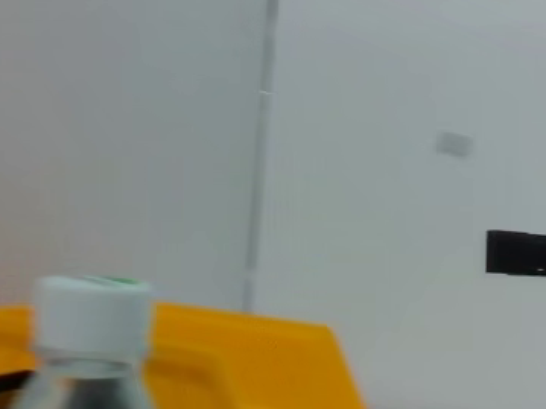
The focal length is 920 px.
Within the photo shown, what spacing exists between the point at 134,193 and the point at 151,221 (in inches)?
1.34

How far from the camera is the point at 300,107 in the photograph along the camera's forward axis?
93.0 cm

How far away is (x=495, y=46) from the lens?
85.2cm

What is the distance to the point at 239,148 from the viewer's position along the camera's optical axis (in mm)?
914

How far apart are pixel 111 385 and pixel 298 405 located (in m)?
0.380

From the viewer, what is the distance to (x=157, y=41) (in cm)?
78.4

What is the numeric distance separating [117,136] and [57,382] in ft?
1.740

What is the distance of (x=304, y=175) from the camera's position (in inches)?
36.48

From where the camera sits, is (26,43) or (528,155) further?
(528,155)

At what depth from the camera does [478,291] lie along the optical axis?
85.4cm

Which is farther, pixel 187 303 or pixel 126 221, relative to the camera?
pixel 187 303

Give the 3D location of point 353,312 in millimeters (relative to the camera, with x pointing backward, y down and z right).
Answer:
(-903, 105, 78)

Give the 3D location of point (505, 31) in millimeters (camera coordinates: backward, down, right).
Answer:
(-849, -154, 206)

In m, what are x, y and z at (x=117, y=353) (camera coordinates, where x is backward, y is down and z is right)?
(-0.232, 0.038, -0.039)

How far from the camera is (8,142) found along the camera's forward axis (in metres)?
0.641

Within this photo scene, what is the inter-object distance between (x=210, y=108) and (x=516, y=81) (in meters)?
0.274

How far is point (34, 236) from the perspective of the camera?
66.9 cm

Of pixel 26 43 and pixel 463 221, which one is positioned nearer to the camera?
pixel 26 43

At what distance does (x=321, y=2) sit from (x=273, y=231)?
0.232m

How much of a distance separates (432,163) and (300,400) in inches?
13.66

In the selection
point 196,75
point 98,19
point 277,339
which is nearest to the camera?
point 277,339

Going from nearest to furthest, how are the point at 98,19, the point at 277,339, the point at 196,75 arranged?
the point at 277,339
the point at 98,19
the point at 196,75

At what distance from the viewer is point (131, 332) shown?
0.770ft
